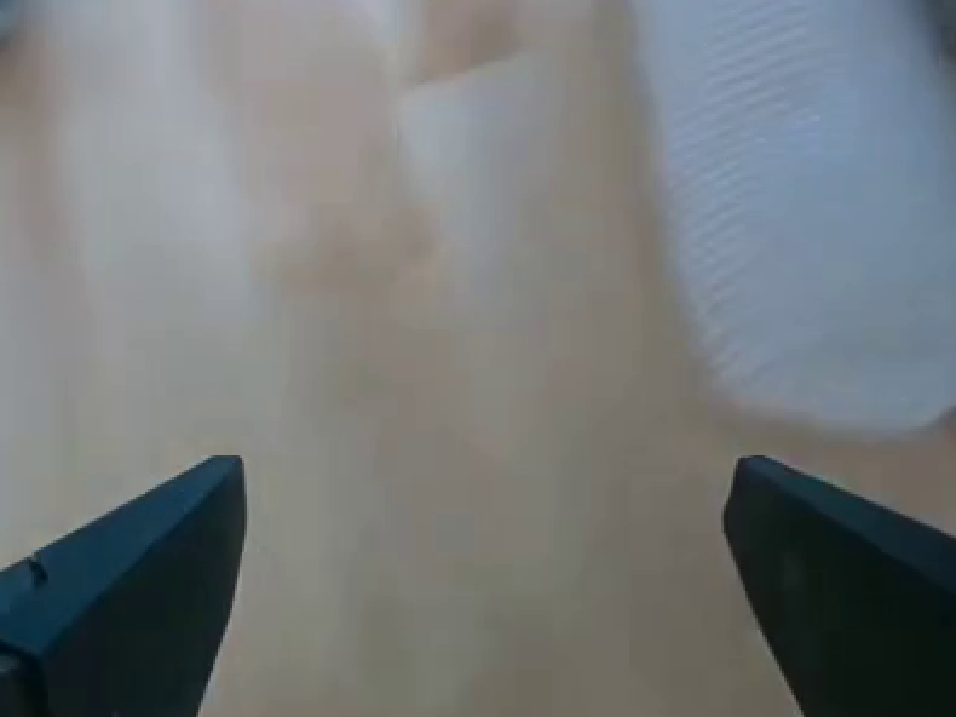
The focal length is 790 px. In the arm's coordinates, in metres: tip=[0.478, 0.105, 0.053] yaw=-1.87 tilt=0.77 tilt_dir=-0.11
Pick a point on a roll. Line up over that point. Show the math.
Roll: pixel (824, 224)
Spot straight below the gripper: (534, 570)
Offset right in the image ≈ 0.056 m
Offset up in the image ≈ 0.054 m
Image right, in the arm's axes = (cos(yaw), sin(yaw)) = (cos(-1.87), sin(-1.87)) = (-0.295, -0.956)
Image up, in the arm's axes = (-sin(yaw), cos(yaw)) = (0.956, -0.295)
Move = offset right × image right + offset up × image up = 0.056 × (-0.295, -0.956) + 0.054 × (0.956, -0.295) = (0.035, -0.069) m
New position = tip + move = (0.478, 0.105) + (0.035, -0.069) = (0.513, 0.036) m
Length of the move = √(0.035² + (-0.069)²) = 0.077 m
Lined up before moving (within 0.02 m)? 0.077 ≥ 0.02, so no
